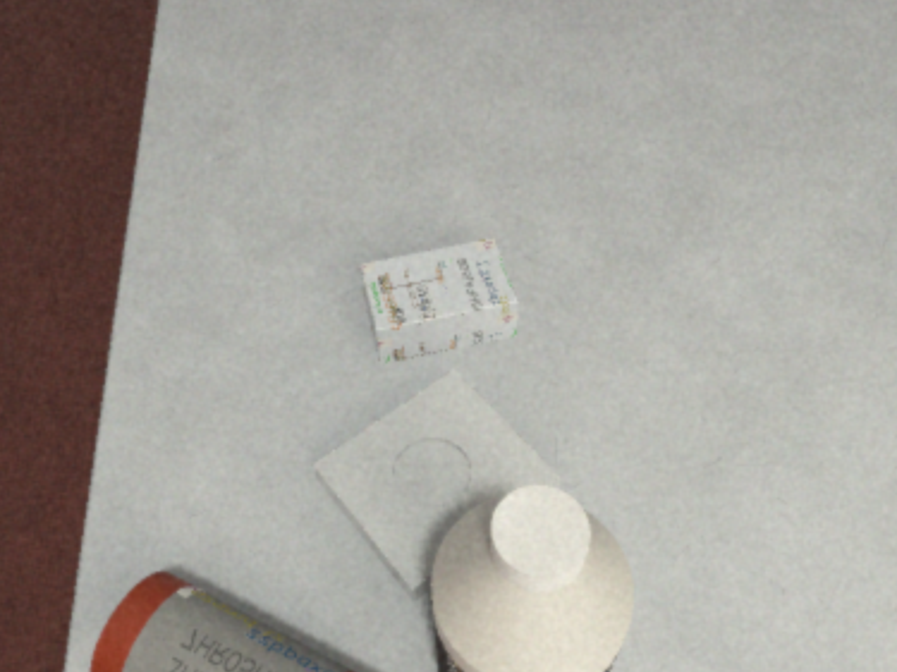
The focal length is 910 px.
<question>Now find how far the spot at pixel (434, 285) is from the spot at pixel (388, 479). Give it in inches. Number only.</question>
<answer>4.3</answer>
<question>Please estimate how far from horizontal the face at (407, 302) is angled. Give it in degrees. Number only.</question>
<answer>0</answer>
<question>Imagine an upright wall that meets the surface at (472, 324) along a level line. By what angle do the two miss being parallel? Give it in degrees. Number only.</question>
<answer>1</answer>
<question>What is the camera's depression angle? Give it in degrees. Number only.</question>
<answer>54</answer>
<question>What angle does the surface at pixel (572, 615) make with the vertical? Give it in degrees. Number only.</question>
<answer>37</answer>
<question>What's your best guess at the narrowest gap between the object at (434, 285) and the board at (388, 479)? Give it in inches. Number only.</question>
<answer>0.9</answer>
